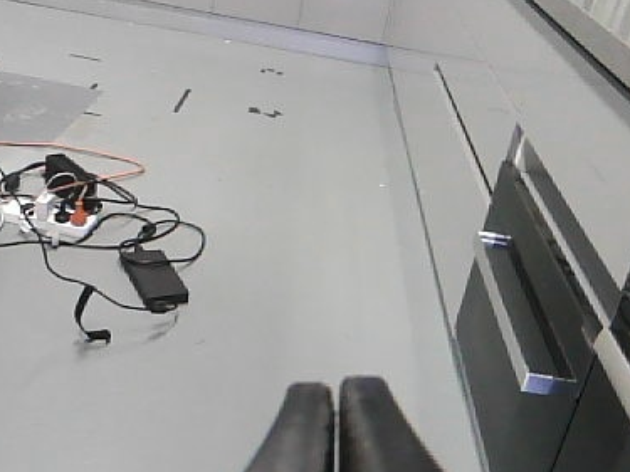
### Check whether the distance from the camera to the surface at (x=454, y=123) exceeds 100 cm. (Y/N)
Y

### Depth of the surface at (x=185, y=61) from the viewer in centimetres?
345

### For this image, determine the depth of the surface at (x=432, y=110). Measure in centimetres.
246

